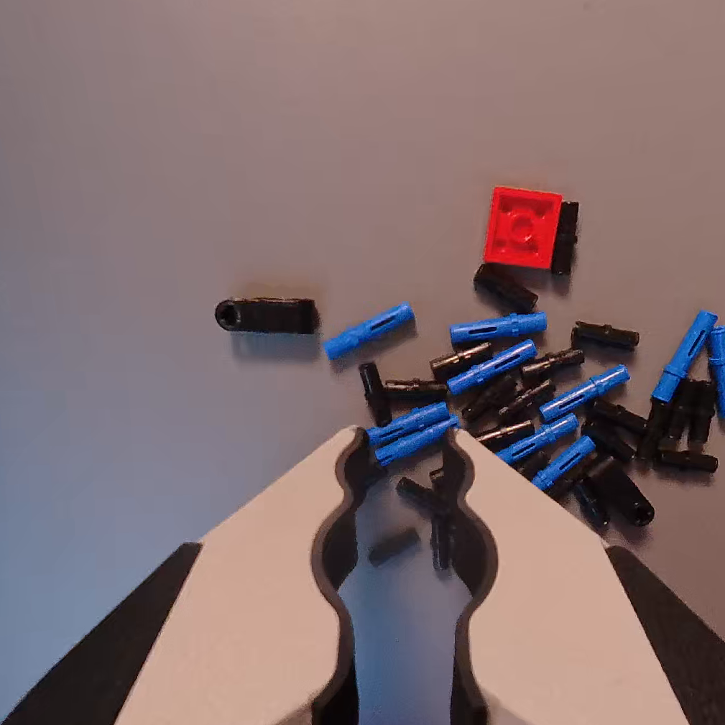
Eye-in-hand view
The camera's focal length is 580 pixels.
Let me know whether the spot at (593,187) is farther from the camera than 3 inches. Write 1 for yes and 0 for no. 1
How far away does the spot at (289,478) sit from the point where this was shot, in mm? 111 millimetres
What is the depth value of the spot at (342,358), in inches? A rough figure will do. 6 inches
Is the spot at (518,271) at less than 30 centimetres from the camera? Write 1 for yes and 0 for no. 1
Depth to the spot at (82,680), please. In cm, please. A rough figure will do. 7 centimetres
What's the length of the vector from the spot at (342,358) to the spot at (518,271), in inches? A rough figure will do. 2 inches
